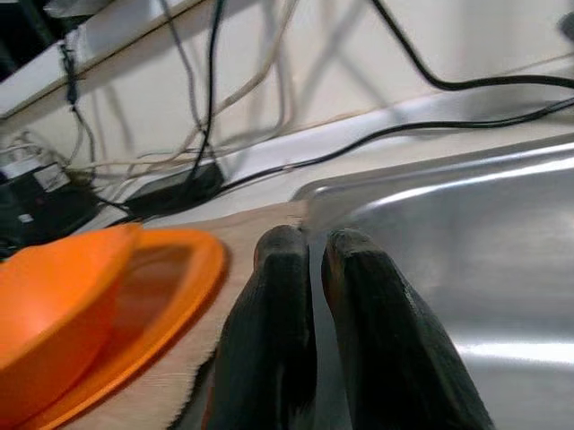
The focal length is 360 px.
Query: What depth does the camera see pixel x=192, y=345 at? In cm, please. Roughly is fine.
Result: 20
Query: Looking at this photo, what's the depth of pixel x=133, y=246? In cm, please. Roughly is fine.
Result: 22
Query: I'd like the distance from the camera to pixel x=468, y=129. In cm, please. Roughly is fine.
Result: 32
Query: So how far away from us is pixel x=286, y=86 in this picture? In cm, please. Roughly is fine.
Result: 39
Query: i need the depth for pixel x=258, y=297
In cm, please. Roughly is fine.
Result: 7
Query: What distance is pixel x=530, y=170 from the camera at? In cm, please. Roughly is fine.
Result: 25
